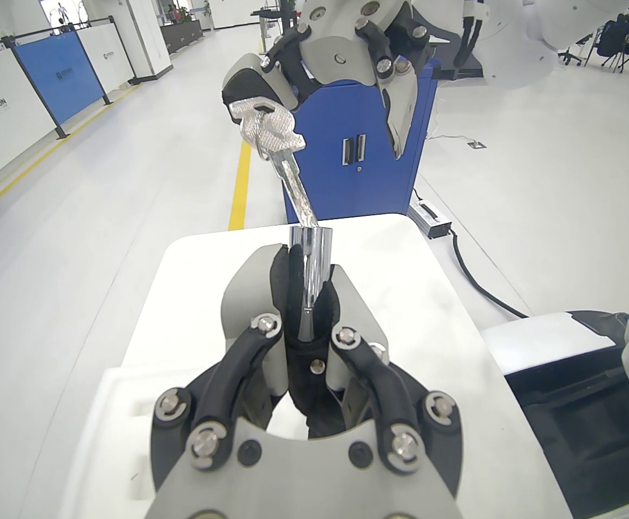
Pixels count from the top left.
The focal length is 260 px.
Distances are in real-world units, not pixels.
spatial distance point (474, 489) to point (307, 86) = 46.1 cm
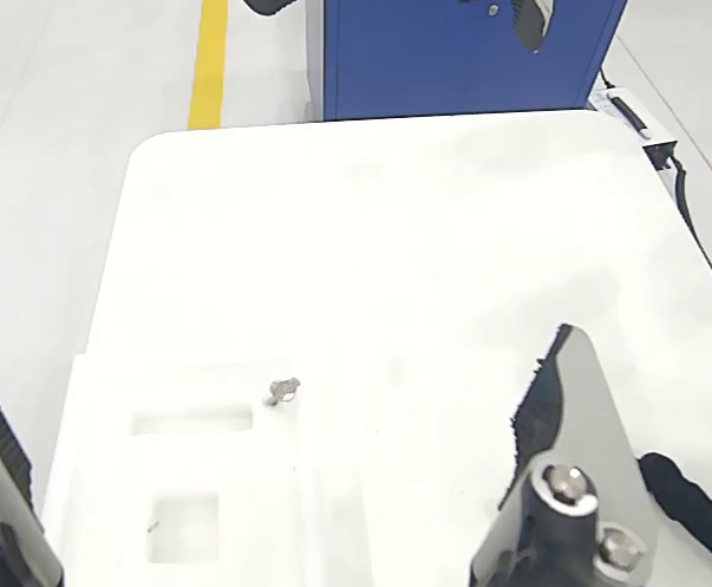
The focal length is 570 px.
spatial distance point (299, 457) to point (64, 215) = 124.8 cm
